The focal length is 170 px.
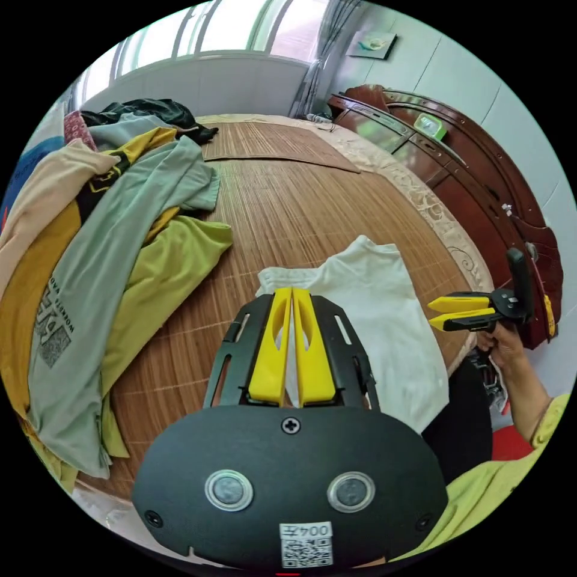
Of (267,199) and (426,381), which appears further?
(267,199)

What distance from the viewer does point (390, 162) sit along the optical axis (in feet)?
3.00

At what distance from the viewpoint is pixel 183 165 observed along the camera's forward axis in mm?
327

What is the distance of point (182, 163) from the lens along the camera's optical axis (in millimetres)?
320

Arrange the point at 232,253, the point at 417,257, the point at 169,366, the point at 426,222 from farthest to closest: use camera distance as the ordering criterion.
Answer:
the point at 426,222 > the point at 417,257 > the point at 232,253 > the point at 169,366

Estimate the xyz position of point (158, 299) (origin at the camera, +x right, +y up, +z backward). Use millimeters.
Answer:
(-236, -6, -247)

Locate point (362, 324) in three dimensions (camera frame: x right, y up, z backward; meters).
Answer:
(0.142, -0.059, -0.328)

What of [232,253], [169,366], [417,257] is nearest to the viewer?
[169,366]

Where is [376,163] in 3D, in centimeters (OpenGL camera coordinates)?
(62.3, 97.5, -94.2)

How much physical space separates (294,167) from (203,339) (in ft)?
2.41

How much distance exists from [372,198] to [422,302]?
0.52 metres

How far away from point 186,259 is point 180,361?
0.621 ft

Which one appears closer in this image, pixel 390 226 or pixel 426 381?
pixel 426 381

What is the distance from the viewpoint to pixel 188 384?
23.5 centimetres

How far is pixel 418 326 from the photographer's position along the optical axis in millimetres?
375

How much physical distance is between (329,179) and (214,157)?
50.2cm

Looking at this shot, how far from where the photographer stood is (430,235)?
0.69 m

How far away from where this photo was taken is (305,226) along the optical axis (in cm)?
45.5

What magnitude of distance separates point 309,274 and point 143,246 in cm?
33.7

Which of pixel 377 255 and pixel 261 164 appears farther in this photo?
pixel 261 164

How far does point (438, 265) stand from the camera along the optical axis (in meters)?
0.58

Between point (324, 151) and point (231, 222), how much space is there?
88.4 cm

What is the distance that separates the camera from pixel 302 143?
0.81 meters
